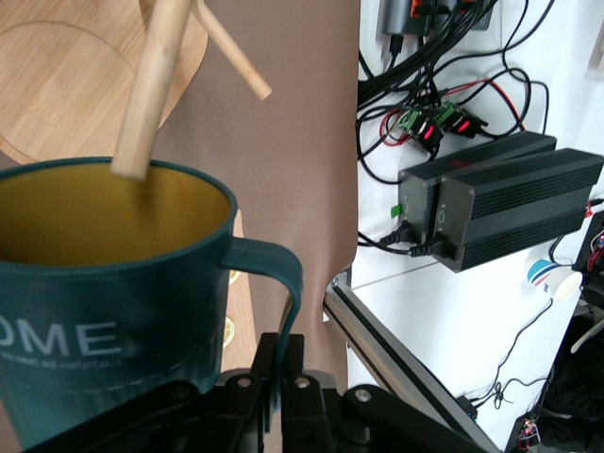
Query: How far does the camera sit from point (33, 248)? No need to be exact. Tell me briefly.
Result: Looks like 13 centimetres.
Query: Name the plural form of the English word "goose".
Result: Geese
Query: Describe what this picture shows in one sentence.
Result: A dark teal mug with a yellow inside is held near a black gripper above a brown surface with wooden items, while black cables, dark metal boxes and a paper cup lie on a white surface to the right.
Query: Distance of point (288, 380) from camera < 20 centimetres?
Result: yep
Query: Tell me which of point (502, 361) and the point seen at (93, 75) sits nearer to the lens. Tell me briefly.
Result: The point seen at (93, 75), by the look of it.
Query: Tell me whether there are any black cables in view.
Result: Yes, there are.
